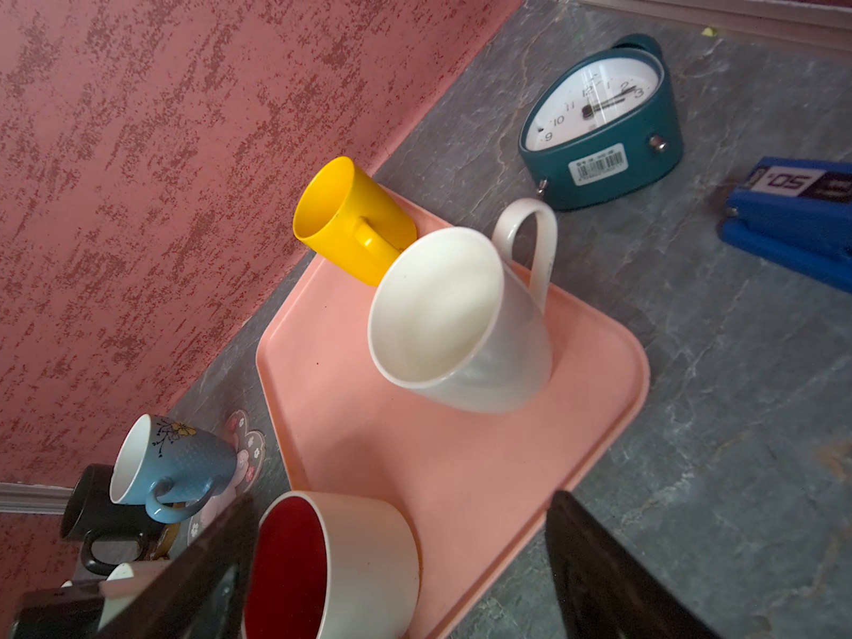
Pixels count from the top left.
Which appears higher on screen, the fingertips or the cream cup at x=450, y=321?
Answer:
The cream cup at x=450, y=321
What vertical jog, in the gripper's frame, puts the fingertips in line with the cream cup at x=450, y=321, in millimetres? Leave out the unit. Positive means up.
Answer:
-25
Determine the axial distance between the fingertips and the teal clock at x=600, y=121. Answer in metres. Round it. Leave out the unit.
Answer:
0.18
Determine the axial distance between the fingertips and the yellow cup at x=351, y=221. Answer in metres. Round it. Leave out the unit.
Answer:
0.24
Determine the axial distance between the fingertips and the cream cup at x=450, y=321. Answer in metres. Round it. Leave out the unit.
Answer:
0.15
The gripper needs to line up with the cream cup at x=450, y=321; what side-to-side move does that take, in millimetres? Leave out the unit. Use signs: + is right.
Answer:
38
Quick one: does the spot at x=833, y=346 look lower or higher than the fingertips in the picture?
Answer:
Higher
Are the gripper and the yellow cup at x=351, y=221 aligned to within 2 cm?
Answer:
No
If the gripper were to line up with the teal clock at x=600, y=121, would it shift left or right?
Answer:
right
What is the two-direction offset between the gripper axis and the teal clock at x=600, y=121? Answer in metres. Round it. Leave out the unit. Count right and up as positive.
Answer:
[0.13, 0.08]
